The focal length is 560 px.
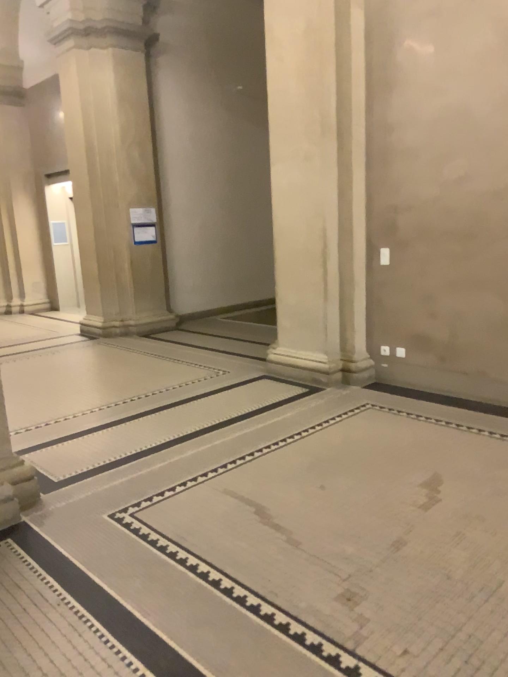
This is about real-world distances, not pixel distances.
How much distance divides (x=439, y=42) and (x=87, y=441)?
401cm

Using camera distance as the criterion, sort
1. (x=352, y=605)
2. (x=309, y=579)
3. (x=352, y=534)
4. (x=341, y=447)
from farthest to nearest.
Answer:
(x=341, y=447)
(x=352, y=534)
(x=309, y=579)
(x=352, y=605)

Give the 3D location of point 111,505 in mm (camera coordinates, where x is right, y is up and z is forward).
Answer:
(-781, -960, 3070)

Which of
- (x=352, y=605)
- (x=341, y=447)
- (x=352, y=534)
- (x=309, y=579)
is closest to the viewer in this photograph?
(x=352, y=605)

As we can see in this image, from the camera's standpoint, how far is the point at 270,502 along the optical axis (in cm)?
301

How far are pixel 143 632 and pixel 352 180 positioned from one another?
12.8ft

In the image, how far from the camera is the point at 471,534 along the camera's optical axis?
264 cm

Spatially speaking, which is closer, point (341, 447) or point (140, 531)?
point (140, 531)

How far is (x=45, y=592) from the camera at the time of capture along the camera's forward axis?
2348 mm

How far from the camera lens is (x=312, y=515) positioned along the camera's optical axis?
9.36 feet

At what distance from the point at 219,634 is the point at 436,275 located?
11.3 feet

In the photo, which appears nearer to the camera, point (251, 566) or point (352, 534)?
point (251, 566)

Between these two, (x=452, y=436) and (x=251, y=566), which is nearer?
(x=251, y=566)

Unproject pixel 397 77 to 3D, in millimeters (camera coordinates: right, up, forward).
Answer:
(1185, 2094, 4582)

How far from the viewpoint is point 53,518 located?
2.97 metres

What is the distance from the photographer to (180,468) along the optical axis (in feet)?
11.5

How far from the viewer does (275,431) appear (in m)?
4.04

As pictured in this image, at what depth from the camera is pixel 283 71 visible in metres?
4.81

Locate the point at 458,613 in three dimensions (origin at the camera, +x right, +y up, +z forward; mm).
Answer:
(777, -1071, 2111)

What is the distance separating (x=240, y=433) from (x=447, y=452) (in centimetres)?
141

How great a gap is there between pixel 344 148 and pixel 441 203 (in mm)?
992

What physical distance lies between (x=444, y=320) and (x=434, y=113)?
166 cm

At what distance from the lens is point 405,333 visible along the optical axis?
4.98 m
